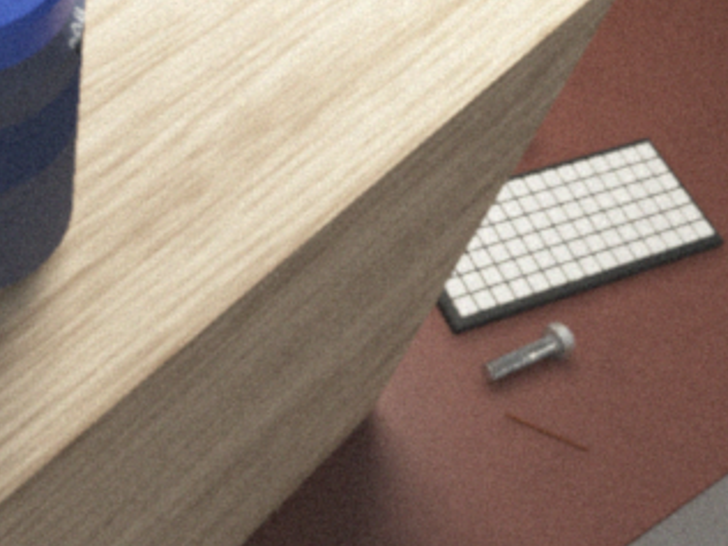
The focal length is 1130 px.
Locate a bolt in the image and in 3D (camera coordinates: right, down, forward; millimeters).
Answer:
[535, 351], at (142, 65, 970)

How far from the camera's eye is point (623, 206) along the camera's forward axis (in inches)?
42.88

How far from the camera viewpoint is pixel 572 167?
3.622 ft

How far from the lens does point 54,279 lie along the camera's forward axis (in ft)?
1.182

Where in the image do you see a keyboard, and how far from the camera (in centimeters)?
[574, 233], 105.7 centimeters

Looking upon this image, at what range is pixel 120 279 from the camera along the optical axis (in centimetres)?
36.7

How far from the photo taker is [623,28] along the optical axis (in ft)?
4.105

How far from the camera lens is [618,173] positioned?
111.0 cm

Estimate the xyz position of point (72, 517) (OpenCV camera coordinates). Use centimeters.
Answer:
(-10.3, 8.6, 39.5)

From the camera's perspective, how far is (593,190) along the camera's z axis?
109.1 centimetres

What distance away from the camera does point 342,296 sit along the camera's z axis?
0.510 metres
